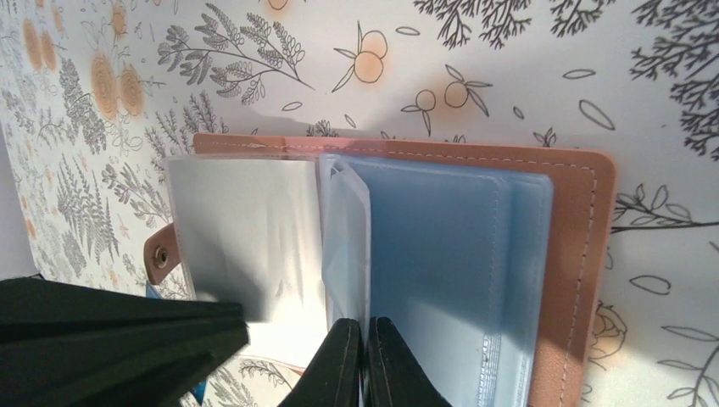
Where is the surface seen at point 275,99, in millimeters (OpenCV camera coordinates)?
(-33, -41, 139)

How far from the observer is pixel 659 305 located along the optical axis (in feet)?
0.26

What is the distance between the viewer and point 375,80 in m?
0.11

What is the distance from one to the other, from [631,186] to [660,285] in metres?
0.02

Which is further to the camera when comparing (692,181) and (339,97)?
(339,97)

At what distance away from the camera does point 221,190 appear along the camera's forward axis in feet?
0.43

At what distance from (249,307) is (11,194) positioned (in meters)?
0.58

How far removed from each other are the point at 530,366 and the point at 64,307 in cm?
14.6

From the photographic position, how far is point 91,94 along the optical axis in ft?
0.83

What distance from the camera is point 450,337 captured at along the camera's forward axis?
0.11 meters

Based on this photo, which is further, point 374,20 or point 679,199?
point 374,20

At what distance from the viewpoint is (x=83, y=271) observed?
375mm

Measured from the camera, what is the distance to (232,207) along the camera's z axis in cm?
13.4

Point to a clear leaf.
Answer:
(348, 229)

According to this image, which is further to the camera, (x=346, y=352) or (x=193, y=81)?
(x=193, y=81)

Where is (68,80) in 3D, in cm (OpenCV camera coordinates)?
(-22.4, -9.6, 27.5)

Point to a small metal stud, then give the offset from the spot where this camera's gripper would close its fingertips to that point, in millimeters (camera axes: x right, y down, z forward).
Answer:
(159,254), offset (-92, -12, 67)

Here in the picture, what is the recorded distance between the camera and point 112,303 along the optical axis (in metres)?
0.13

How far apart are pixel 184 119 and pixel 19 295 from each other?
0.10 m
